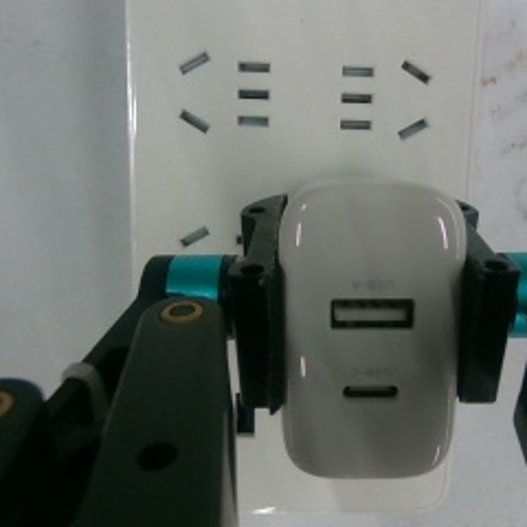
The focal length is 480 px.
The estimated width of the white charger is 3.2cm.
The longest side of the white charger is approximately 5.8cm.
The estimated depth of the socket rows from the camera is 11.6cm.
